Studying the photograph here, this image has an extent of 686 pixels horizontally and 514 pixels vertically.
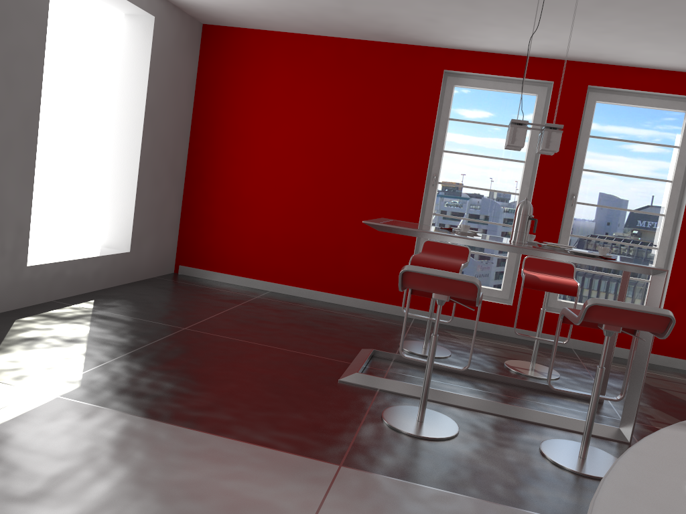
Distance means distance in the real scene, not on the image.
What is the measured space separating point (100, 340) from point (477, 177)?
3.70 metres

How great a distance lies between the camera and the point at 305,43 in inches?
231

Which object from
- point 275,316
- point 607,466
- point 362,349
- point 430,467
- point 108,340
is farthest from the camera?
point 275,316

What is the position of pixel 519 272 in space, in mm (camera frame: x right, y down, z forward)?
(1671, 143, 5622)

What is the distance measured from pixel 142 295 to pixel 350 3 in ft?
9.75

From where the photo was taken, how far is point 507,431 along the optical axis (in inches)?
128

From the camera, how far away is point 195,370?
348 cm

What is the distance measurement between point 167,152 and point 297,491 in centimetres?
429

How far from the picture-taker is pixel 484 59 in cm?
552

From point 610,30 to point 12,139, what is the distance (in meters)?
4.25

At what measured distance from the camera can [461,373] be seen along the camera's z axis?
4209 mm

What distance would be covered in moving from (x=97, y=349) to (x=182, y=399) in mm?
885

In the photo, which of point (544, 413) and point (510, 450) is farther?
point (544, 413)

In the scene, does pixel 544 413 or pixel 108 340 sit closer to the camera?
pixel 544 413

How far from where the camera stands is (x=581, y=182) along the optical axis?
219 inches

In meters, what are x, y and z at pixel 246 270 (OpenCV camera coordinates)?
(-1.01, 0.14, 6.20)

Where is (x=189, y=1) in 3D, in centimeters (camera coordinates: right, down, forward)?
(-137, -228, 529)

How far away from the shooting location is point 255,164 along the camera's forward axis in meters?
6.08

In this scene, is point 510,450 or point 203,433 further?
point 510,450

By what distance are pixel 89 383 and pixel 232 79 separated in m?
3.88

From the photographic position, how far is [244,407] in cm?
304

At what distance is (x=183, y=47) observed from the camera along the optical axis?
5781mm

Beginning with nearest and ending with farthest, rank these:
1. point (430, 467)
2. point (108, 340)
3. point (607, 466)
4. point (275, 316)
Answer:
point (430, 467) < point (607, 466) < point (108, 340) < point (275, 316)
